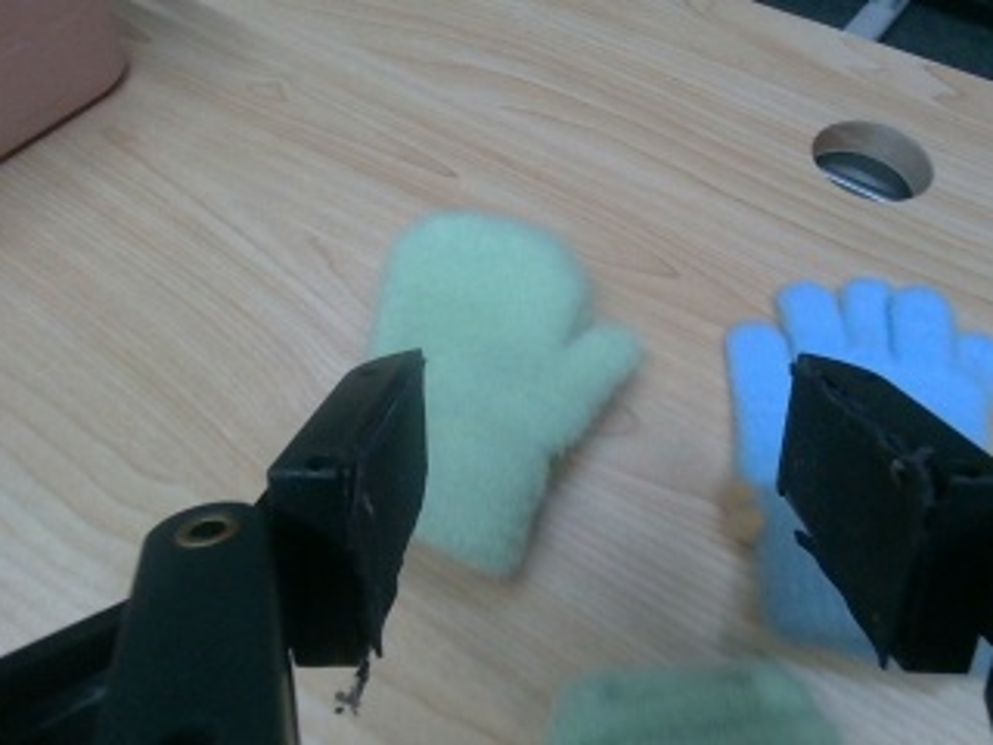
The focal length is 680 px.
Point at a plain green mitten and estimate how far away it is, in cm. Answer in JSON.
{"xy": [740, 706], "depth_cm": 15.1}
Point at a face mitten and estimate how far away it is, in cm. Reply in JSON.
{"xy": [488, 287], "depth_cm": 21.1}
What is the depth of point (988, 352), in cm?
22.0
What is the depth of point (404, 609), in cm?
18.3
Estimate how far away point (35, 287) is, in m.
0.24
